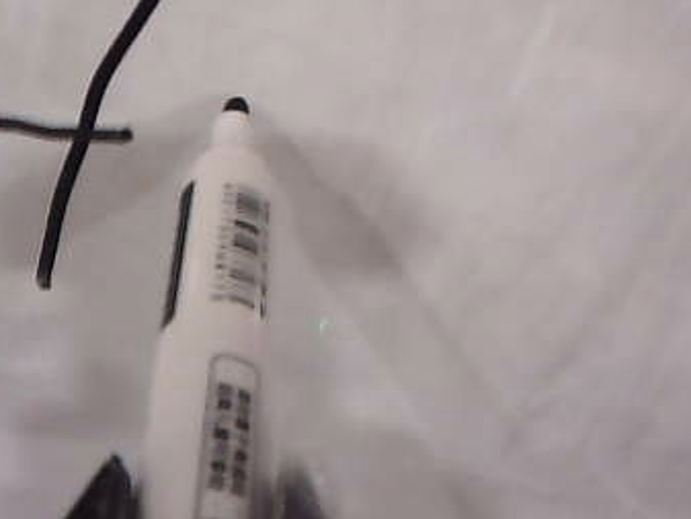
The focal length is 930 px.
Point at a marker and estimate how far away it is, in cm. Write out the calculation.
Pixel: (204, 440)
Edge pixels: (157, 356), (261, 362)
Size in the image = √((261 - 157)² + (362 - 356)²) = 104 px
True size ≈ 1.2 cm
Depth = focal length · true size / size in the image = 930 · 1.2 / 104 = 10.7 cm
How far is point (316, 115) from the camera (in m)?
0.166
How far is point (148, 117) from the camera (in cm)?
17.1
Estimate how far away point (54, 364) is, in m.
0.193
